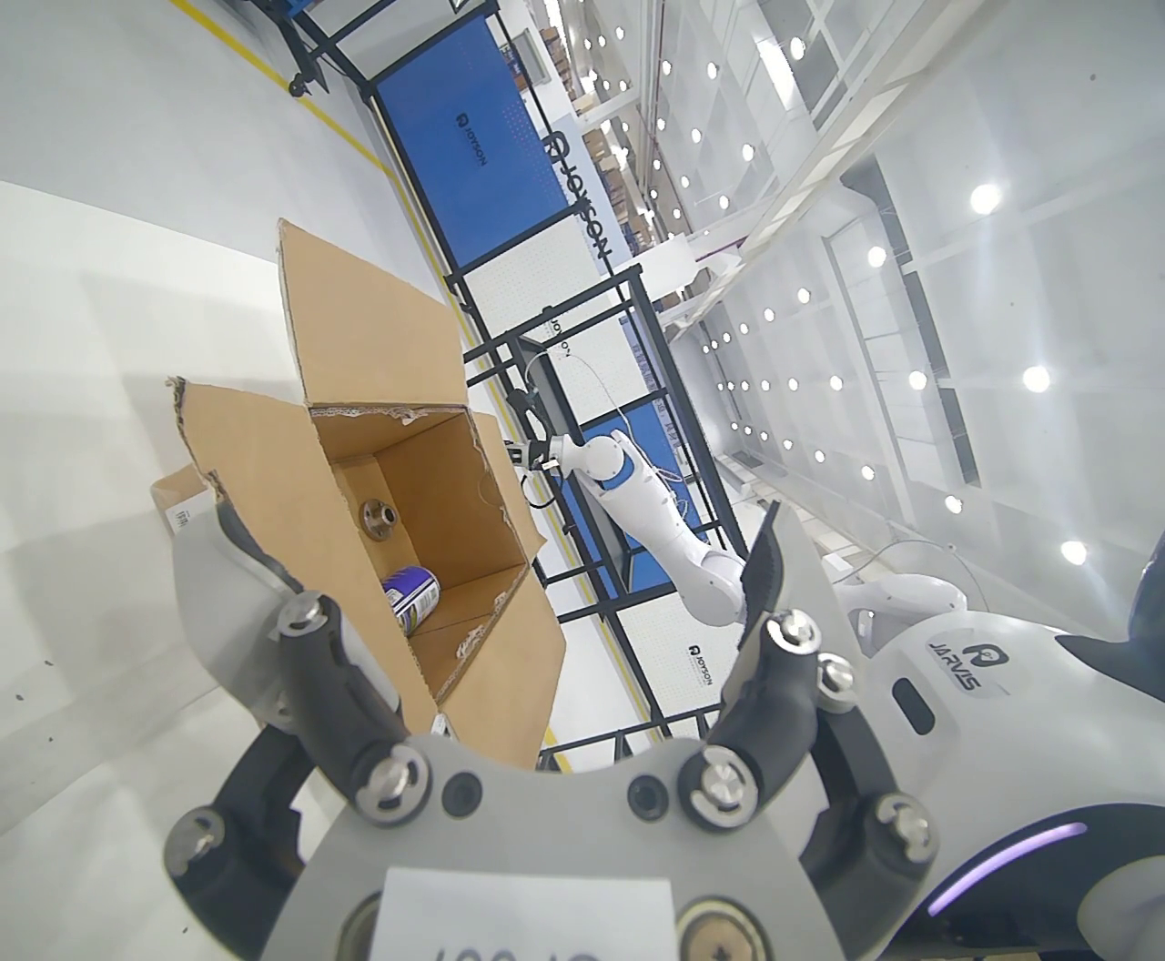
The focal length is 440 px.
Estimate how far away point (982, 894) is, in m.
0.30
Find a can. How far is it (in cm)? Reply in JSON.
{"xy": [414, 591], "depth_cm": 47.9}
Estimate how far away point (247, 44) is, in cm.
179.2
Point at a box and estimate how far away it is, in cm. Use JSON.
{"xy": [349, 325], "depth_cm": 33.8}
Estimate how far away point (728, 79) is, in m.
4.16
